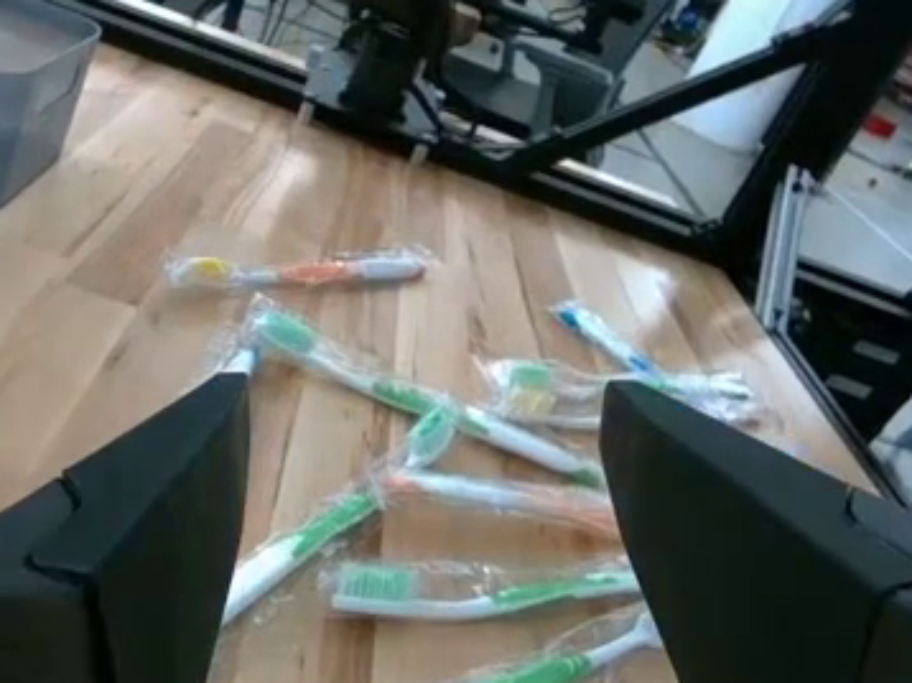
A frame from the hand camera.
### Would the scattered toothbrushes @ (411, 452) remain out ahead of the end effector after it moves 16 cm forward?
Yes

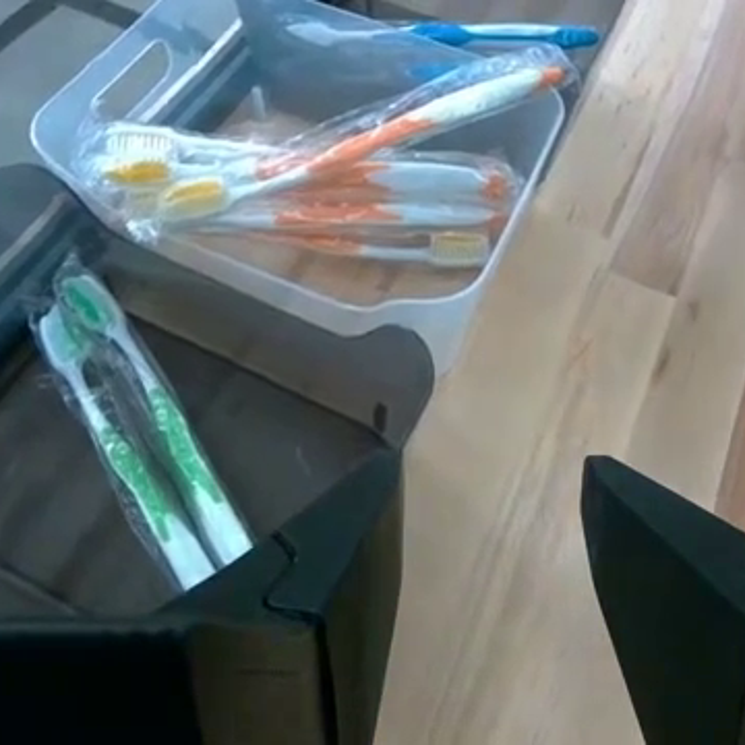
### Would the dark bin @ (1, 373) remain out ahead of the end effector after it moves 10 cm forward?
Yes

